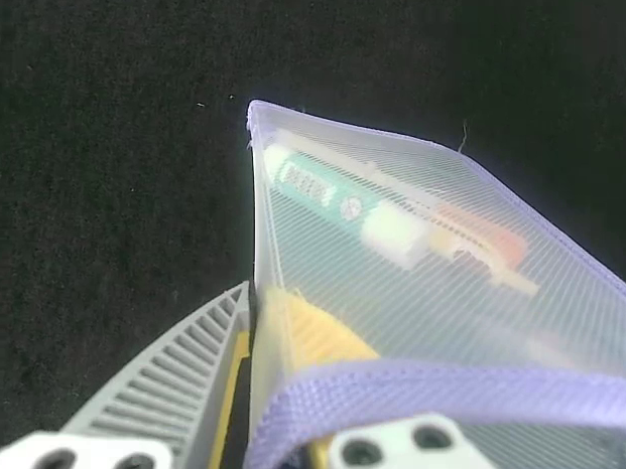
Q1. I want the one farther from the camera, the point at (559,193) or the point at (147,254). Tell me briefly.
A1. The point at (559,193) lies farther out.

Q2. So how far is the point at (384,408) from the point at (147,254)? Tell me briefly.
A2. Estimated: 25.5 cm.

Q3. depth from camera for the point at (15,432)
Tell me briefly.
A3. 28.4 cm.

Q4. Do you think the point at (522,115) or the point at (384,408) is closer to the camera? Tell me briefly.
A4. That would be the point at (384,408).

Q5. Distance of the point at (561,49) from the lens? Tell me briefly.
A5. 36.4 cm from the camera.

Q6. What's the depth of the point at (529,130) in this frame? Tell me briefly.
A6. About 35.6 cm from the camera.

Q7. Estimate the true distance between the point at (561,49) and the point at (529,130). Tell me briefly.
A7. The distance is about 7.4 cm.

